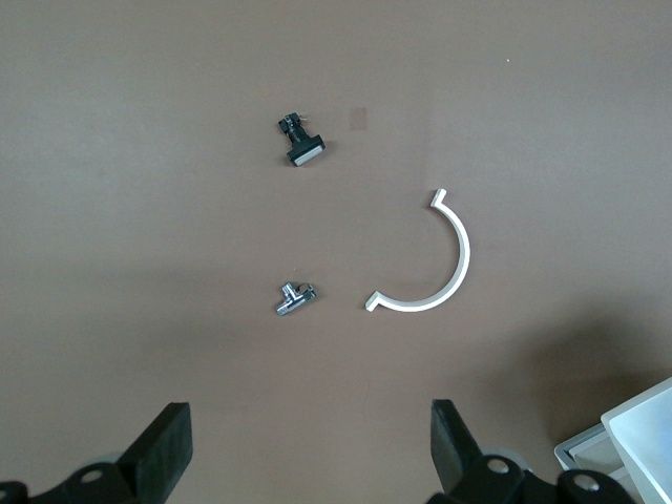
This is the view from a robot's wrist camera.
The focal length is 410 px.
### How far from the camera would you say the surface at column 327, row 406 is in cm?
60.4 centimetres.

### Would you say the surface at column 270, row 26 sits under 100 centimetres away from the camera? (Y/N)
Y.

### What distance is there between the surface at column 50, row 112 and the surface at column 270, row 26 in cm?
32.2 centimetres.

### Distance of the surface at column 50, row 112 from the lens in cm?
55.1 centimetres.

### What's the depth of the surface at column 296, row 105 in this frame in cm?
55.0 centimetres.

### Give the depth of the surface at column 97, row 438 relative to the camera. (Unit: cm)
60.8 centimetres.

